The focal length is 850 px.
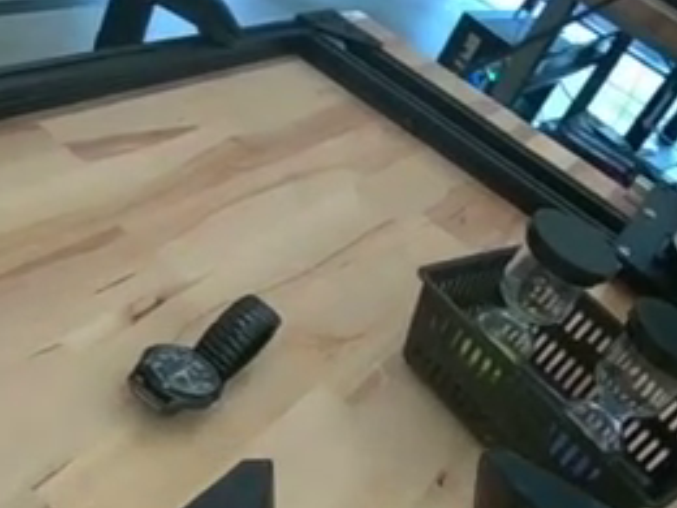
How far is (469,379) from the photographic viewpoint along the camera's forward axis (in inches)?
16.20

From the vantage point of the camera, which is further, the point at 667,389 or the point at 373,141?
the point at 373,141

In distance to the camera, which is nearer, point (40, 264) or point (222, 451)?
point (222, 451)

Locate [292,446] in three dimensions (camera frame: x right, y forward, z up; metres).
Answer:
(-0.020, 0.360, -0.084)

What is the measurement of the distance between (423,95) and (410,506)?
45.3 cm

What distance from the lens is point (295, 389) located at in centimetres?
39.0

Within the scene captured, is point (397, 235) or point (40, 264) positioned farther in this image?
point (397, 235)

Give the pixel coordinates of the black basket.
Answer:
(576, 379)

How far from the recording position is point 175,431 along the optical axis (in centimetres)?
33.8

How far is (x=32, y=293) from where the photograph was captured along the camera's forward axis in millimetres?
366

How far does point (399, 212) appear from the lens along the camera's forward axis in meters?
0.578

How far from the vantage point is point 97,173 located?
1.507 ft

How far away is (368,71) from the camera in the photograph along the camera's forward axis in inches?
28.20

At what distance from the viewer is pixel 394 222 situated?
0.564m

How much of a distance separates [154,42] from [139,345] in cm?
29.5

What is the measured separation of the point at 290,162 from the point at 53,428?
292mm

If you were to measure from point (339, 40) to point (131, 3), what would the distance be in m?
0.186

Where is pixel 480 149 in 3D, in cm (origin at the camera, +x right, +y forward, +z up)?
(11.2, 69.1, 8.2)
